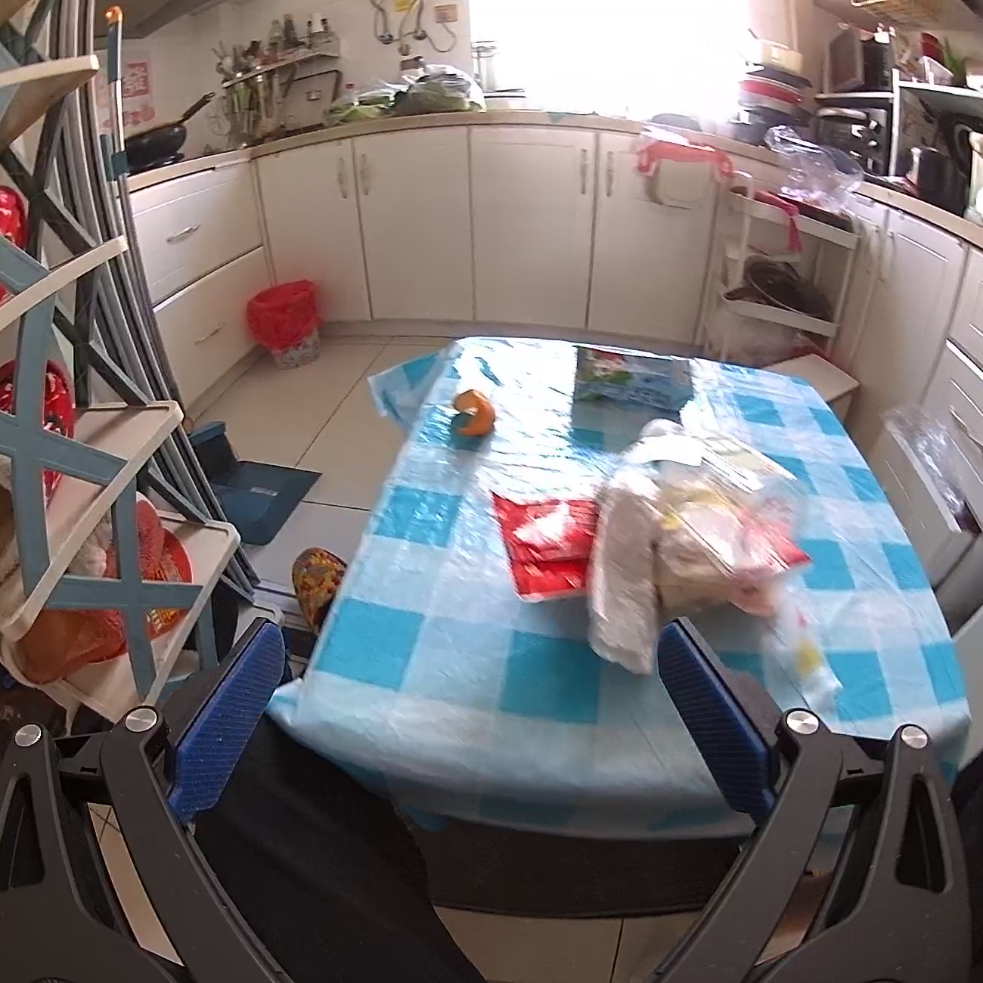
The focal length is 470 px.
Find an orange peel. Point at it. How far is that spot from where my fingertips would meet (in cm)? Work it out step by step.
Where the fingertips would meet: pixel (466, 613), depth ~ 13.1 cm
Orange peel: pixel (472, 404), depth ~ 40.7 cm
Ahead = object depth - fingertip depth = 40.7 - 13.1 = 27.6 cm
Right of the fingertips ~ 0.5 cm
Down from the fingertips ~ -11.2 cm
Total distance = sqrt(ahead**2 + right**2 + down**2) = sqrt(27.6**2 + 0.5**2 + (-11.2)**2) = 29.8 cm
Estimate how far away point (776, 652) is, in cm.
24.5
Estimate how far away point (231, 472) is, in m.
0.93
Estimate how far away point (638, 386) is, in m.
0.43
